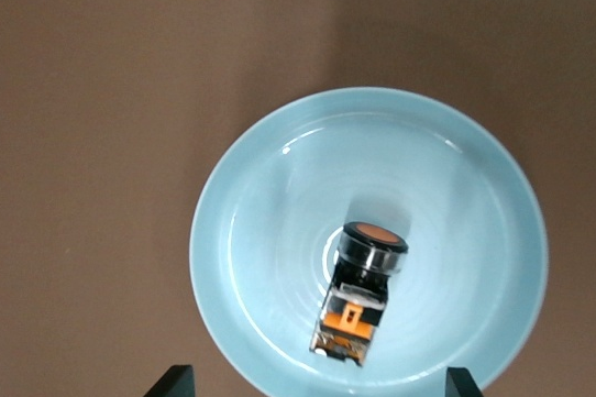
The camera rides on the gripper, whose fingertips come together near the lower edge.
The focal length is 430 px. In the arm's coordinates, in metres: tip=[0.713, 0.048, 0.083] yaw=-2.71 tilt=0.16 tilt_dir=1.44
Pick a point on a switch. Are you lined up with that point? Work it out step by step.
Switch: at (361, 293)
Where the gripper would land: (335, 332)
Offset right in the picture ~ 0.013 m
Offset up in the picture ~ 0.021 m
Picture right, in the arm's axes = (cos(yaw), sin(yaw)) = (cos(-2.71), sin(-2.71)) = (-0.908, -0.418)
Picture up, in the arm's axes = (-sin(yaw), cos(yaw)) = (0.418, -0.908)
Move = offset right * picture right + offset up * picture up = 0.013 * (-0.908, -0.418) + 0.021 * (0.418, -0.908) = (-0.003, -0.025) m
Goal = tip + move = (0.713, 0.048) + (-0.003, -0.025) = (0.710, 0.023) m
Distance to move = sqrt((-0.003)**2 + (-0.025)**2) = 0.025 m
Lined up (within 0.02 m)? 0.025 >= 0.02, so no
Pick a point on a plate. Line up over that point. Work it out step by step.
Plate: at (246, 182)
Where the gripper would land: (335, 332)
Offset right in the picture ~ -0.048 m
Offset up in the picture ~ 0.072 m
Picture right, in the arm's axes = (cos(yaw), sin(yaw)) = (cos(-2.71), sin(-2.71)) = (-0.908, -0.418)
Picture up, in the arm's axes = (-sin(yaw), cos(yaw)) = (0.418, -0.908)
Move = offset right * picture right + offset up * picture up = -0.048 * (-0.908, -0.418) + 0.072 * (0.418, -0.908) = (0.074, -0.045) m
Goal = tip + move = (0.713, 0.048) + (0.074, -0.045) = (0.787, 0.003) m
Distance to move = sqrt(0.074**2 + (-0.045)**2) = 0.087 m
Already lined up (within 0.02 m)? 0.087 >= 0.02, so no
